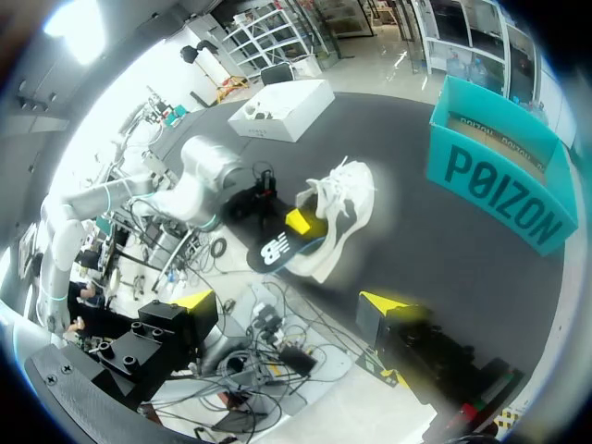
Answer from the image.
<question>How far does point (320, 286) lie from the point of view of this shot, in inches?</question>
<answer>About 15.0 inches</answer>
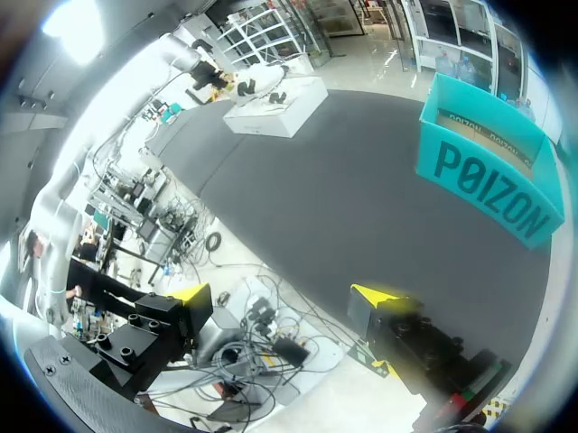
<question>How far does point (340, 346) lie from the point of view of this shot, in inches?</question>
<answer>About 32.5 inches</answer>
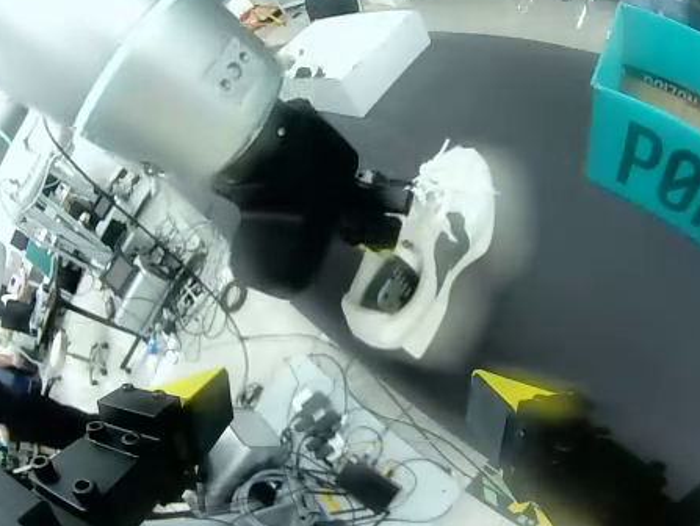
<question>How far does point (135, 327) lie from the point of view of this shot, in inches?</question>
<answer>About 71.1 inches</answer>
